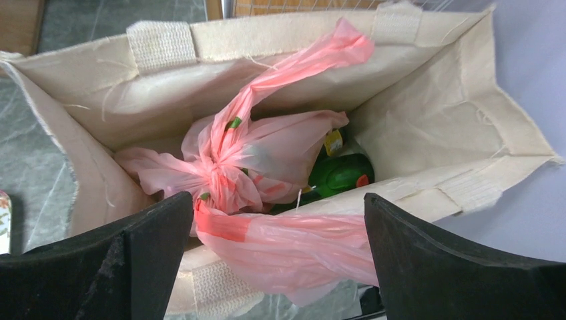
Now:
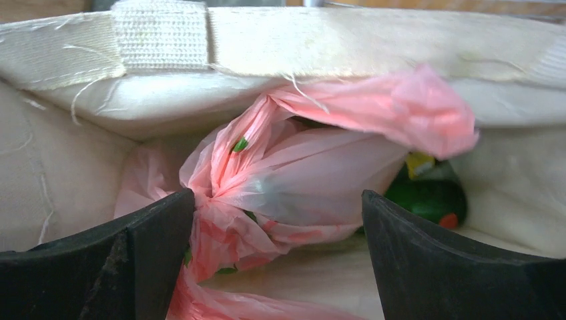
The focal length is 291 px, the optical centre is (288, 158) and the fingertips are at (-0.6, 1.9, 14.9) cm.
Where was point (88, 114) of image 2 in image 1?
[109, 112]
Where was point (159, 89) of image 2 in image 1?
[161, 83]
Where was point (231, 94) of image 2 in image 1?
[212, 77]
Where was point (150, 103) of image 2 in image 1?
[154, 94]
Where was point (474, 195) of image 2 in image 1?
[374, 155]
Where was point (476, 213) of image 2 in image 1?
[379, 168]
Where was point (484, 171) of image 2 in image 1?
[376, 134]
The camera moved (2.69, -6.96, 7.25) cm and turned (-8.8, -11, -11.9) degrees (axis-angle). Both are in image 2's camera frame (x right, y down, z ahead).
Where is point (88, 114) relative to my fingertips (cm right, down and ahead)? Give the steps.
In image 1: (109, 112)
Lens distortion: small
With the camera's turn undone = (109, 112) rotated by (8.8, 11, 11.9) degrees = (189, 42)
Disparity in x = 189 − 88 = 101 px
Pixels from centre = 189 − 288 = -99 px
Depth = (focal length × move right − pixels from centre × move ahead) / disparity = (291 × 2.69 − (-99) × 7.25) / 101 = (782.79 − (-717.75)) / 101 = 1500.54 / 101 = 14.9 cm
Right of the camera ≈ -10.4 cm
Down from the camera ≈ -2.3 cm
From the fingertips = (right, down, depth) − fingertips = (-10.4, -2.3, 14.9) − (-0.6, 1.9, 14.9) = (-9.8, -4.2, 0.0) cm
Between the fingers? no
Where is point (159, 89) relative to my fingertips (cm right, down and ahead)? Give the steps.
In image 1: (161, 83)
Lens distortion: small
With the camera's turn undone = (161, 83) rotated by (8.8, 11, 11.9) degrees = (240, 20)
Disparity in x = 240 − 159 = 81 px
Pixels from centre = 240 − 288 = -48 px
Depth = (focal length × move right − pixels from centre × move ahead) / disparity = (291 × 2.69 − (-48) × 7.25) / 81 = (782.79 − (-348)) / 81 = 1130.79 / 81 = 14.0 cm
Right of the camera = (x − centre x) × depth / focal length = (159 − 288) × 14.0 / 291 = -6.2 cm
Down from the camera = (y − centre y) × depth / focal length = (89 − 158) × 14.0 / 291 = -3.3 cm
From the fingertips = (right, down, depth) − fingertips = (-6.2, -3.3, 14.0) − (-0.6, 1.9, 14.9) = (-5.6, -5.2, -0.9) cm
Between the fingers? no
